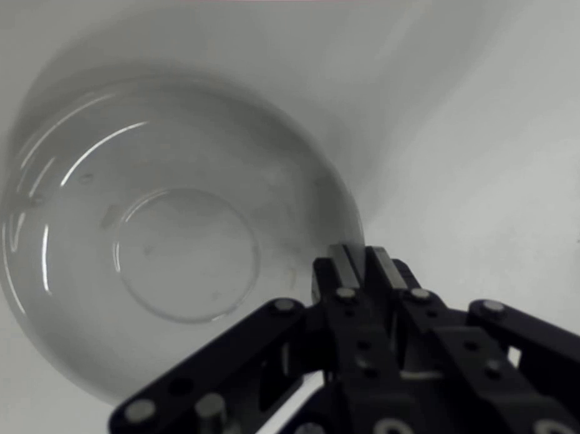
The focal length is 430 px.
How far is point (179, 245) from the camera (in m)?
0.191
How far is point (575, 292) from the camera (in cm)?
19.0
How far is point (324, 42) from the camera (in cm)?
16.1
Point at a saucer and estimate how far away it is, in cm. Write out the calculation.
Position in the image: (186, 254)
Edge pixels: (7, 297), (307, 140)
Span in pixels = √((307 − 7)² + (297 − 140)²) = 339 px
Real span ≈ 15.2 cm
Depth = focal length × real span / span in pixels = 430 × 15.2 / 339 = 19.3 cm
